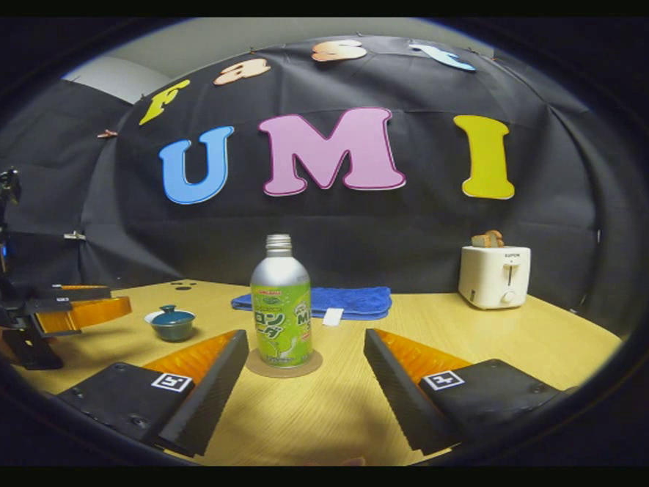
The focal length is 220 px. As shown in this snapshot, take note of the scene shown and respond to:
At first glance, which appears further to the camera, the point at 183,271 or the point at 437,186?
the point at 183,271

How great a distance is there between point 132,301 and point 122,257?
31.9 cm

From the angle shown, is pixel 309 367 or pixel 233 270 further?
pixel 233 270

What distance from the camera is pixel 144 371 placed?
0.054 meters

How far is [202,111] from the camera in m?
0.524

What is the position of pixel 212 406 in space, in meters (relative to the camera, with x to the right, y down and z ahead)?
(-0.045, 0.076, 0.056)

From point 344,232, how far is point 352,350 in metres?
0.347

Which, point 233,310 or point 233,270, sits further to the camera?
point 233,270

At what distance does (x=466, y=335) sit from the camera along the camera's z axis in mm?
267

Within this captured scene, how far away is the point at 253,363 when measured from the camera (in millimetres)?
221

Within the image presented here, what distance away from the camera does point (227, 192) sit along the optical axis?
1.873 ft

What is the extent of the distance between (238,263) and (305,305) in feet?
1.467

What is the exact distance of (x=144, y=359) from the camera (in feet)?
0.551

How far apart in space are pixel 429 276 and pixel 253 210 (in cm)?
51.4

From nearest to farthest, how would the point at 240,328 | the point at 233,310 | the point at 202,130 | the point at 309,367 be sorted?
the point at 309,367
the point at 240,328
the point at 233,310
the point at 202,130

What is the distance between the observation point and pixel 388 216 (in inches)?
20.93

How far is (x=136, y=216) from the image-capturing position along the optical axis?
56.8 centimetres

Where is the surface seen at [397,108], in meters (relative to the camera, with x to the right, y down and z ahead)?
(0.213, -0.427, 0.461)

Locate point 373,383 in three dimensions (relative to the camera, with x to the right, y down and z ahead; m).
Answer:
(0.057, 0.166, 0.185)

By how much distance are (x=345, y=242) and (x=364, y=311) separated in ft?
0.728

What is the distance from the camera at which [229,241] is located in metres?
0.602

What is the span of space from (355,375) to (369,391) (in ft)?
0.118

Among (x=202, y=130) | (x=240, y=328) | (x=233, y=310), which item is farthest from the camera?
(x=202, y=130)
